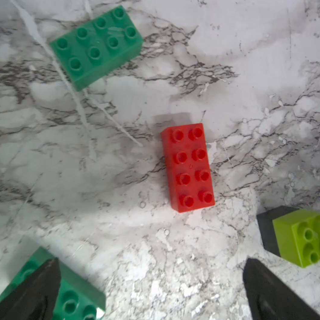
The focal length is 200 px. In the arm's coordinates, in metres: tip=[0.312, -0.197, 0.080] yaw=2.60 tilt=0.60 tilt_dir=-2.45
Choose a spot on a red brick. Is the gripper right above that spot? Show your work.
Red brick: at (187, 167)
Going straight down, the gripper lands at: (129, 228)
Gap right in the image ~ 0.042 m
Gap up in the image ~ 0.046 m
Image right, in the arm's axes = (cos(yaw), sin(yaw)) = (cos(2.60), sin(2.60)) = (-0.857, 0.516)
Image up, in the arm's axes = (-sin(yaw), cos(yaw)) = (-0.516, -0.857)
Move = gap right * image right + gap up * image up = 0.042 * (-0.857, 0.516) + 0.046 * (-0.516, -0.857) = (-0.060, -0.018) m
Target = tip + move = (0.312, -0.197) + (-0.060, -0.018) = (0.252, -0.215) m
Length of the move = sqrt((-0.060)**2 + (-0.018)**2) = 0.063 m
Lined up (within 0.02 m)? 0.063 >= 0.02, so no
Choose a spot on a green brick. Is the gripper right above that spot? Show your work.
Green brick: at (78, 305)
Going straight down, the gripper lands at: (129, 228)
Gap right in the image ~ -0.036 m
Gap up in the image ~ -0.039 m
Image right, in the arm's axes = (cos(yaw), sin(yaw)) = (cos(2.60), sin(2.60)) = (-0.857, 0.516)
Image up, in the arm's axes = (-sin(yaw), cos(yaw)) = (-0.516, -0.857)
Move = gap right * image right + gap up * image up = -0.036 * (-0.857, 0.516) + (-0.039) * (-0.516, -0.857) = (0.051, 0.015) m
Target = tip + move = (0.312, -0.197) + (0.051, 0.015) = (0.363, -0.182) m
Length of the move = sqrt(0.051**2 + 0.015**2) = 0.053 m
Lined up (within 0.02 m)? 0.053 >= 0.02, so no
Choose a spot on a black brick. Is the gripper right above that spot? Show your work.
Black brick: at (265, 229)
Going straight down, the gripper lands at: (129, 228)
Gap right in the image ~ 0.120 m
Gap up in the image ~ -0.005 m
Image right, in the arm's axes = (cos(yaw), sin(yaw)) = (cos(2.60), sin(2.60)) = (-0.857, 0.516)
Image up, in the arm's axes = (-sin(yaw), cos(yaw)) = (-0.516, -0.857)
Move = gap right * image right + gap up * image up = 0.120 * (-0.857, 0.516) + (-0.005) * (-0.516, -0.857) = (-0.100, 0.066) m
Target = tip + move = (0.312, -0.197) + (-0.100, 0.066) = (0.212, -0.131) m
Length of the move = sqrt((-0.100)**2 + 0.066**2) = 0.120 m
Lined up (within 0.02 m)? 0.120 >= 0.02, so no
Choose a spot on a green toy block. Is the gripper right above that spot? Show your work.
Green toy block: at (291, 235)
Going straight down, the gripper lands at: (129, 228)
Gap right in the image ~ 0.118 m
Gap up in the image ~ -0.002 m
Image right, in the arm's axes = (cos(yaw), sin(yaw)) = (cos(2.60), sin(2.60)) = (-0.857, 0.516)
Image up, in the arm's axes = (-sin(yaw), cos(yaw)) = (-0.516, -0.857)
Move = gap right * image right + gap up * image up = 0.118 * (-0.857, 0.516) + (-0.002) * (-0.516, -0.857) = (-0.100, 0.063) m
Target = tip + move = (0.312, -0.197) + (-0.100, 0.063) = (0.212, -0.134) m
Length of the move = sqrt((-0.100)**2 + 0.063**2) = 0.118 m
Lined up (within 0.02 m)? 0.118 >= 0.02, so no
